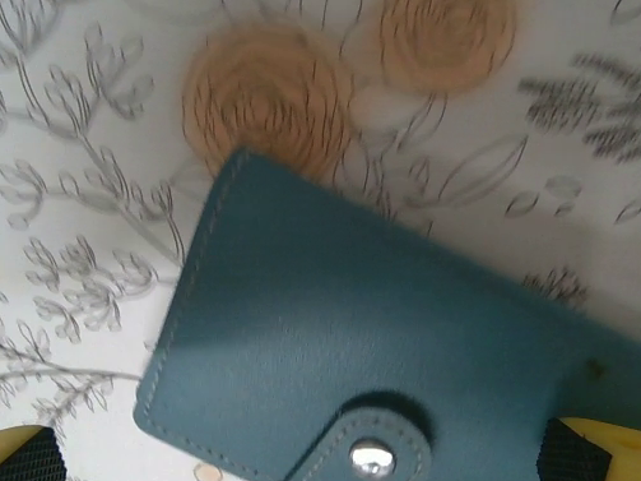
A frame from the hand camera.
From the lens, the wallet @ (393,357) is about 0.107 meters away.
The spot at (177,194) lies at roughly 0.119 meters from the camera.
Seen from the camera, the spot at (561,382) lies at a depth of 0.105 meters.
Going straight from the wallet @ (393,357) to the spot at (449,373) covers 0.012 meters.
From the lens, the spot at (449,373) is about 0.107 meters away.
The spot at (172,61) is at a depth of 0.111 meters.
